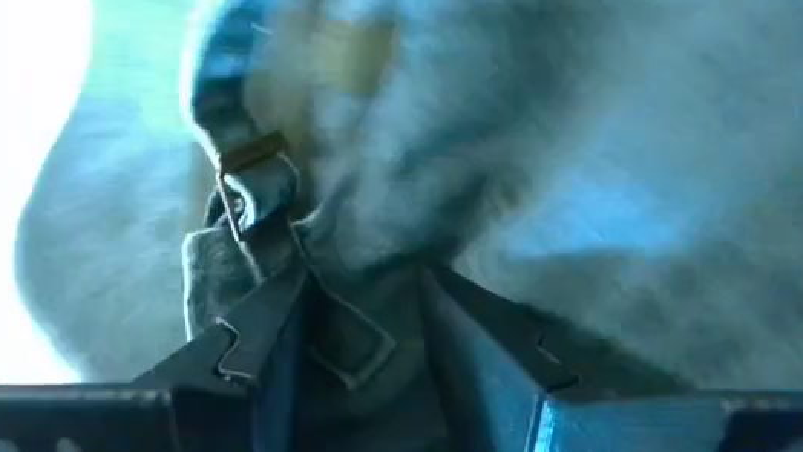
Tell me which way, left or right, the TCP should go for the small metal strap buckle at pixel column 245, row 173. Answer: left
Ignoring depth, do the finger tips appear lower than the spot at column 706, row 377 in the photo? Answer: no
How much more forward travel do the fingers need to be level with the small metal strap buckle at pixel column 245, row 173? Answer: 0.4 inches
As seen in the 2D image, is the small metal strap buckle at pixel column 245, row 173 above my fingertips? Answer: yes
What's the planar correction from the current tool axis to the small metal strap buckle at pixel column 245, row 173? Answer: left 1.1 inches, up 0.9 inches
